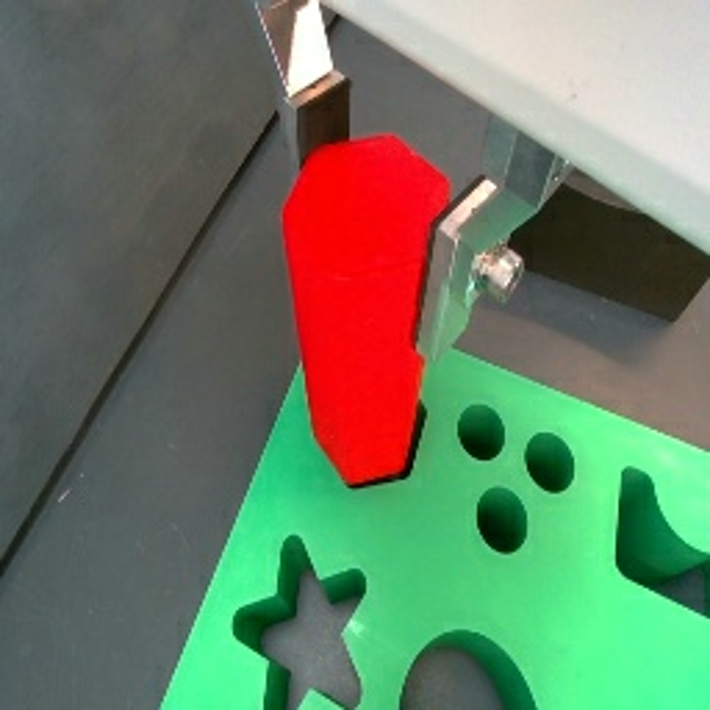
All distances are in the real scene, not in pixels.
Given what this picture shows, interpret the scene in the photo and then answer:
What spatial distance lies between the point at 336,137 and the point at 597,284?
0.730 feet

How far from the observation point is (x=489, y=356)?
278 millimetres

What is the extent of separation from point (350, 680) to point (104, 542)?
150mm

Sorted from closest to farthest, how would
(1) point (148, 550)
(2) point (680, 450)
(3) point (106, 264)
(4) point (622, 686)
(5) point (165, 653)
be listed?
1. (4) point (622, 686)
2. (2) point (680, 450)
3. (5) point (165, 653)
4. (1) point (148, 550)
5. (3) point (106, 264)

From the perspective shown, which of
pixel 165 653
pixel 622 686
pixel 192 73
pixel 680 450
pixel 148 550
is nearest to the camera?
pixel 622 686

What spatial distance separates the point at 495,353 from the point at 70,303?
268 millimetres

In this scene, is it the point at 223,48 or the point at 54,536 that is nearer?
the point at 54,536

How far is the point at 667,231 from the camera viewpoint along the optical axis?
0.797 ft

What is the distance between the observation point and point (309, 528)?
0.628 ft

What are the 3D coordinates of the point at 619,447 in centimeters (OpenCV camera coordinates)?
(12.5, 3.1, 19.7)

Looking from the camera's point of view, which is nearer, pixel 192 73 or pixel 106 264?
pixel 106 264

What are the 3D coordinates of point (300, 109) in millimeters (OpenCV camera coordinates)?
(-14, -56, 131)

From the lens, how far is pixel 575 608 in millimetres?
172

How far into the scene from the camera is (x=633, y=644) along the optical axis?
16.6 centimetres

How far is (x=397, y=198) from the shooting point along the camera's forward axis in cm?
12.7

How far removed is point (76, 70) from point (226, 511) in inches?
9.22

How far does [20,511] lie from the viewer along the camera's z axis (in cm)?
24.6

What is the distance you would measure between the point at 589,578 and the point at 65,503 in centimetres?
27.8

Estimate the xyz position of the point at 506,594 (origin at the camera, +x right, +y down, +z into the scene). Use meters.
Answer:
(0.065, 0.072, 0.175)

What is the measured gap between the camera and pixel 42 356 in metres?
0.26

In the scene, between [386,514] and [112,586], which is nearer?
[386,514]

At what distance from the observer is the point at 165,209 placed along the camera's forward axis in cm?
31.1

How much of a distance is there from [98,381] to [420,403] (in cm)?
20.5
